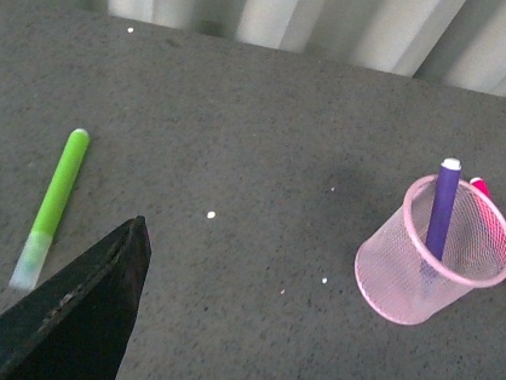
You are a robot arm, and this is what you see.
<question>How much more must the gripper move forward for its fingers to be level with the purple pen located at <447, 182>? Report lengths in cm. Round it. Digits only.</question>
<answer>22</answer>
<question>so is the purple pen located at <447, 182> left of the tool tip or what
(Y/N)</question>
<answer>N</answer>
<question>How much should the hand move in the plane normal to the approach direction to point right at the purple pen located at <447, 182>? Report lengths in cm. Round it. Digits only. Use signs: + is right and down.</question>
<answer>(11, 14)</answer>
